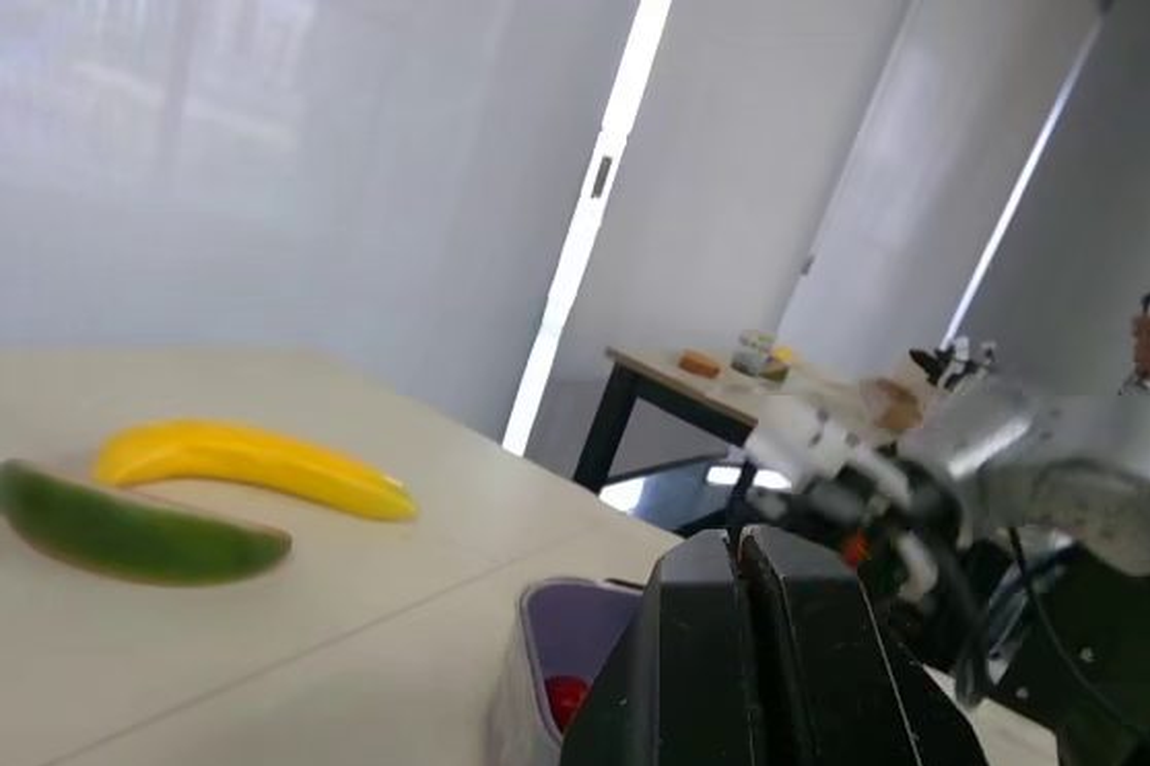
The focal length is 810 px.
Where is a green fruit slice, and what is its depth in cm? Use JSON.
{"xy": [120, 534], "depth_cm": 38.9}
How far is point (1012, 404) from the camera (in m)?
0.358
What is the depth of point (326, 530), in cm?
50.7
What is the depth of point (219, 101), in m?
0.743
